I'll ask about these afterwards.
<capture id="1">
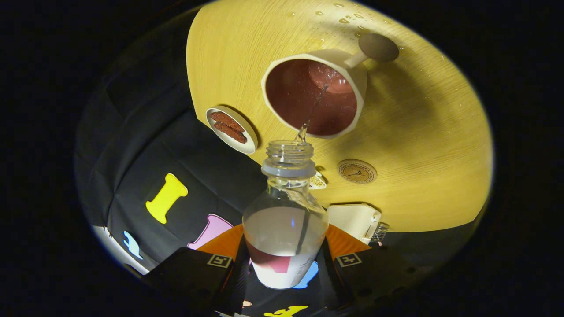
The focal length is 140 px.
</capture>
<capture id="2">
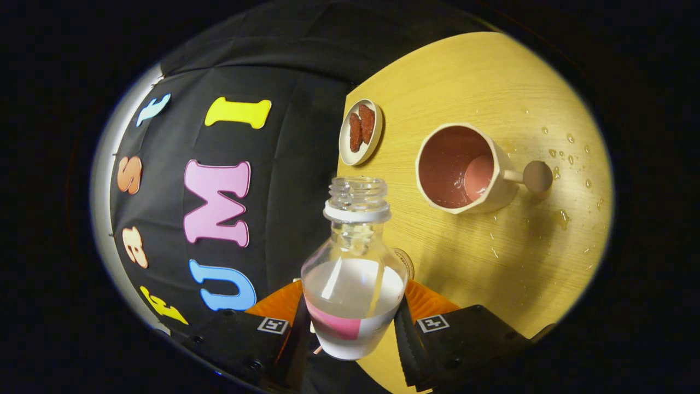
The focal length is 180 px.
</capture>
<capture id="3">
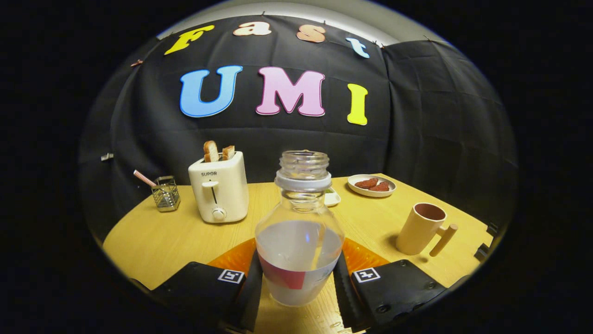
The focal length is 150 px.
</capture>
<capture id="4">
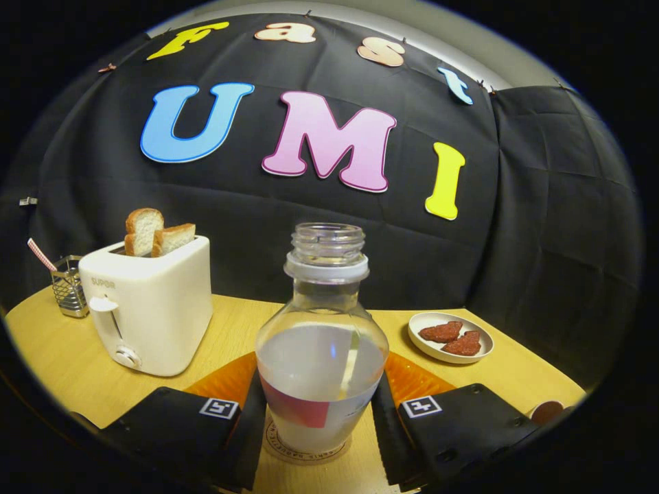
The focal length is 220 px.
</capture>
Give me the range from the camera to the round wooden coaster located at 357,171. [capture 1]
Approx. 30.5 centimeters.
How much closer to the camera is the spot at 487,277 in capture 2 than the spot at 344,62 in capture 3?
52.1 centimeters.
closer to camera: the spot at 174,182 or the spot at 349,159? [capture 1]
The spot at 349,159.
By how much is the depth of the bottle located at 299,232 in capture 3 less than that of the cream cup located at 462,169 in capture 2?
10.5 centimeters.
